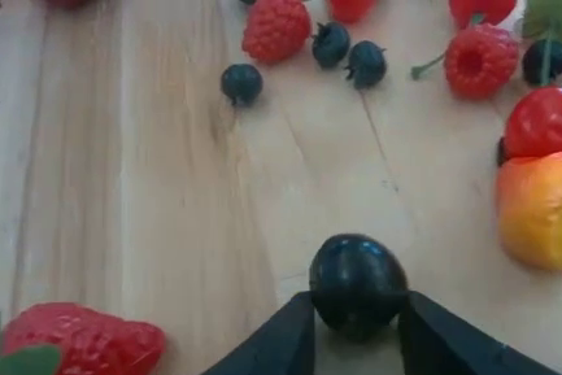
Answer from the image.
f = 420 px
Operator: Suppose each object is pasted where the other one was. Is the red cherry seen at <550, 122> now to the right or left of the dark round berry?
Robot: left
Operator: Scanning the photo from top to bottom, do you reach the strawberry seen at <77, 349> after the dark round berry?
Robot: yes
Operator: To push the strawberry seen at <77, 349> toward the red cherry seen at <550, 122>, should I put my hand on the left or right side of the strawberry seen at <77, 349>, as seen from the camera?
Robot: left
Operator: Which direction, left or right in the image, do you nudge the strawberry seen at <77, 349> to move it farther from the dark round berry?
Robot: left
